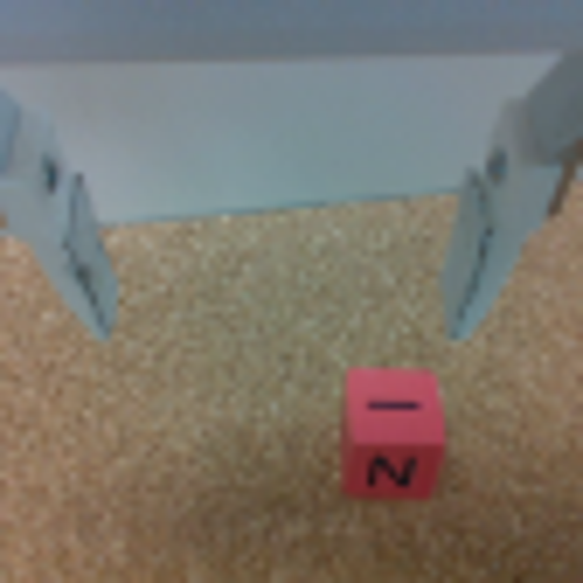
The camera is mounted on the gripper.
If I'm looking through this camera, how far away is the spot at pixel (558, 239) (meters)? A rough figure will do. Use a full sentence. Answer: In camera coordinates, the spot at pixel (558, 239) has a depth of 0.40 meters.
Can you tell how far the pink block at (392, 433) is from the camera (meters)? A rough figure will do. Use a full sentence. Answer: The estimated depth of the pink block at (392, 433) from the camera is 0.26 meters.
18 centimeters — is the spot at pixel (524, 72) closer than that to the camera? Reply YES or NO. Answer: NO
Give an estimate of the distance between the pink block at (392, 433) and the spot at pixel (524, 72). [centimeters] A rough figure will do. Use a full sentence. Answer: The direct distance between the pink block at (392, 433) and the spot at pixel (524, 72) works out to 25 centimeters.
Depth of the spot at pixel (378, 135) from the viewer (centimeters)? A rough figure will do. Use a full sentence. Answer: The spot at pixel (378, 135) is at a depth of 42 centimeters.
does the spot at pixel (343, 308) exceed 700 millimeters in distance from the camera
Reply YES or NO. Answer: NO
